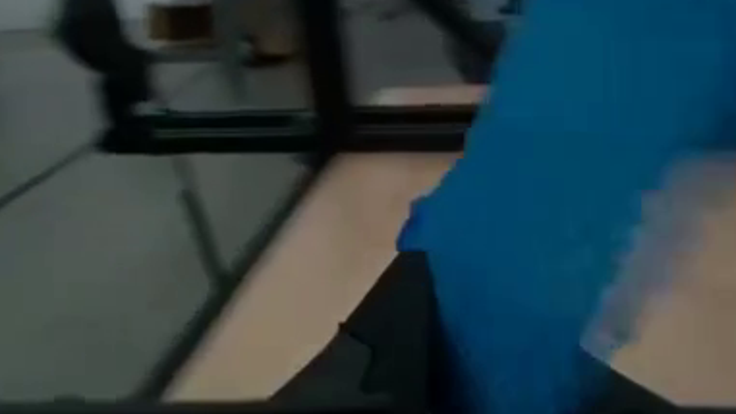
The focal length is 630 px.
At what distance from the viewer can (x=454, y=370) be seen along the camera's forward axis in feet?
0.28

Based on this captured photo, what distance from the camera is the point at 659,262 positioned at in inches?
15.52

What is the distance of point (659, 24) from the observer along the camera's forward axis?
71mm

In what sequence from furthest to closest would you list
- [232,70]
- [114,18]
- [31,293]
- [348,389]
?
[232,70] > [31,293] > [114,18] > [348,389]

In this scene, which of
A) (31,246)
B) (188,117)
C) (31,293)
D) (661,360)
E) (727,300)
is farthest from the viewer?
(31,246)

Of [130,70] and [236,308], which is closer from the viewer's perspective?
[236,308]

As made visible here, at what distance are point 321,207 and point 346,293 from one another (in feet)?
0.40

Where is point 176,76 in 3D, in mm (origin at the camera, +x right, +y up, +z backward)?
(-1102, 752, -3560)

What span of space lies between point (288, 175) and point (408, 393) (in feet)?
1.75

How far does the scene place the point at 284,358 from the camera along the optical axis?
0.36m

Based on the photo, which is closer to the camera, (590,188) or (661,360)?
(590,188)

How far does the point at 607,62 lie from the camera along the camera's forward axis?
0.250ft

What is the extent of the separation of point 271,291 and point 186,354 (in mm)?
71

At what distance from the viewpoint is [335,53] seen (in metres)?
0.57

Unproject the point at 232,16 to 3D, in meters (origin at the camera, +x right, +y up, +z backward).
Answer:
(-0.593, 0.833, -2.692)

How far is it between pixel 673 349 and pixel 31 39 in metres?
5.81

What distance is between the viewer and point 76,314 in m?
1.71

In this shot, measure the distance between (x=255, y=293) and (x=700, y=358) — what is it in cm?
26.5

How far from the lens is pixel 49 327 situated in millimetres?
1675

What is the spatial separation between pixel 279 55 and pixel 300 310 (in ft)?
10.84

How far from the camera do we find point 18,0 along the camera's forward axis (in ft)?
16.62

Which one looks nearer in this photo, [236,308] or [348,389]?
[348,389]

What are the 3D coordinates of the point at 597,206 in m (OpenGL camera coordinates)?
(0.027, 0.000, -0.073)
